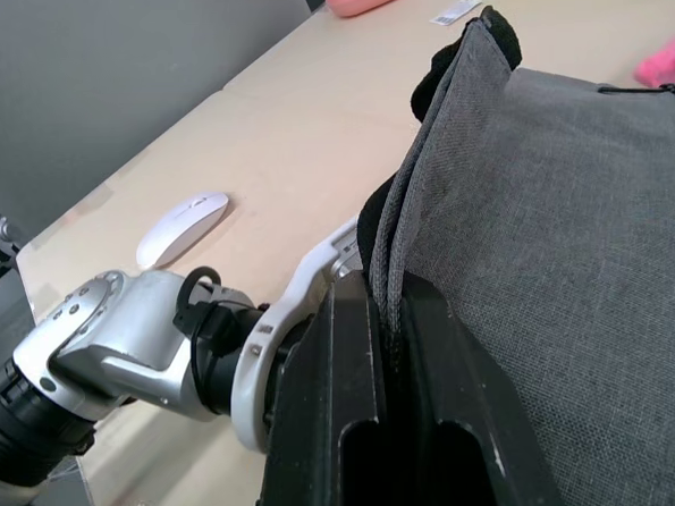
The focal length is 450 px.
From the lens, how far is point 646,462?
81mm

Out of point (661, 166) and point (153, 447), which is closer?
point (661, 166)

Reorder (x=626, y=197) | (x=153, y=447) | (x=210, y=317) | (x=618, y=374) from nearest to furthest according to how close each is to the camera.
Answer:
(x=618, y=374) → (x=626, y=197) → (x=210, y=317) → (x=153, y=447)

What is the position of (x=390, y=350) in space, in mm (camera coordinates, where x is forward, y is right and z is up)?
(75, 9, -16)

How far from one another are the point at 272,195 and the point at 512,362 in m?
0.365

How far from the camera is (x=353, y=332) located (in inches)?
2.72

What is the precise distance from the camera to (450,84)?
0.103 meters

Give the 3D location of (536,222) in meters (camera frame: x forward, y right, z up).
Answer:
(0.120, 0.054, 0.008)

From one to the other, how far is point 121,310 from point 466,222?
6.79 inches

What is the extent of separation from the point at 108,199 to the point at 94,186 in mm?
103

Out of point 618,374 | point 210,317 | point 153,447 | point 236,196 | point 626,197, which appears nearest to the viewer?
point 618,374

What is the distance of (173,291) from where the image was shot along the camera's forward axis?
212 millimetres

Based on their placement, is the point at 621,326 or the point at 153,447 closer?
the point at 621,326

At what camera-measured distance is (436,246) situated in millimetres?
109

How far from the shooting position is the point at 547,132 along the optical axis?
150 mm

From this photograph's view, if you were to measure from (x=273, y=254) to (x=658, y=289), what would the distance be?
11.72 inches

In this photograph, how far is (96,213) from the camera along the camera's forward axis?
605mm

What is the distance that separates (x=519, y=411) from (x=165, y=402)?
0.581ft

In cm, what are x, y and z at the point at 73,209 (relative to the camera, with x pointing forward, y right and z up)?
(65.7, -39.4, 6.5)

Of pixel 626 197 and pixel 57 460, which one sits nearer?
pixel 626 197

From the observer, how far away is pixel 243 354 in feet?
0.576

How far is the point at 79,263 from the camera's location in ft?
1.695

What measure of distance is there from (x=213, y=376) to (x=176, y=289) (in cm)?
4.9
